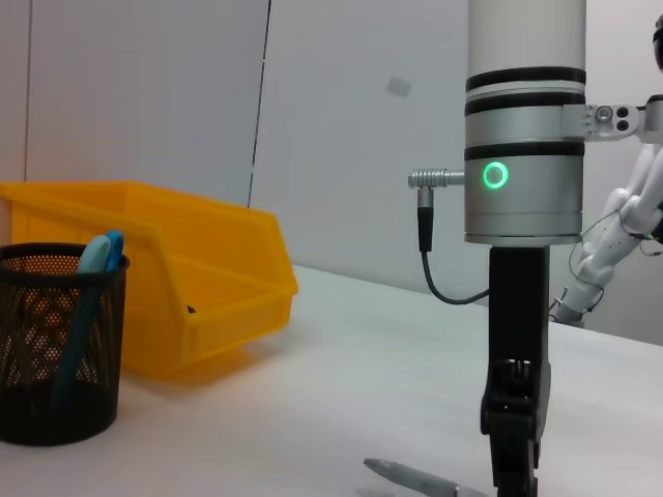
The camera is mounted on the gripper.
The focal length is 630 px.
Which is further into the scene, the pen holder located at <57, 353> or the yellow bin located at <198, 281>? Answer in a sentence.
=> The yellow bin is the more distant one.
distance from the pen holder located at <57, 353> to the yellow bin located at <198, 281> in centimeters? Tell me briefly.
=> About 23.0 centimeters, straight-line.
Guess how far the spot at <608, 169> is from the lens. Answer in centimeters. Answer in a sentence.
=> The camera is 229.3 centimeters from the spot at <608, 169>.
